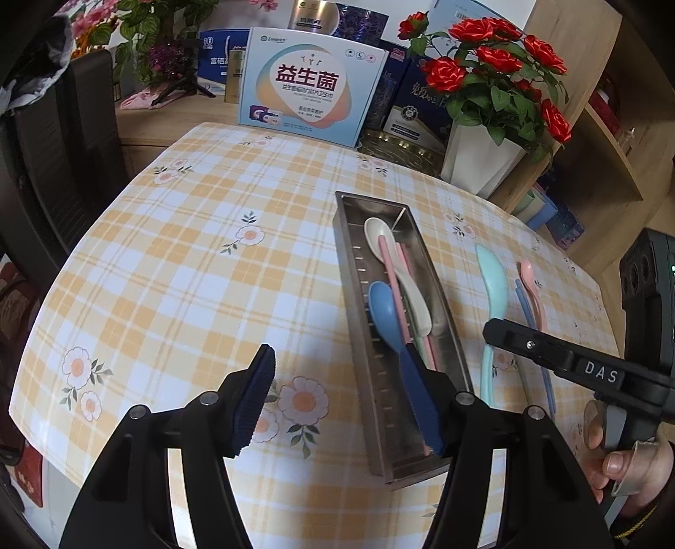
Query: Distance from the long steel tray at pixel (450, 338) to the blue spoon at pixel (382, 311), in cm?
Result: 6.9 centimeters.
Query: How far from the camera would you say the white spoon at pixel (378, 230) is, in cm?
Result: 30.3 centimeters.
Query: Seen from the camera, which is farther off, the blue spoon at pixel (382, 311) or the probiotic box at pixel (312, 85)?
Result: The probiotic box.
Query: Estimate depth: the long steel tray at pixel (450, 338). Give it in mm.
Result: 217 millimeters.
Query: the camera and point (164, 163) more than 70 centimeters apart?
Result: No.
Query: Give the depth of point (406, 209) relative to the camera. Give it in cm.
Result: 30.7 centimeters.
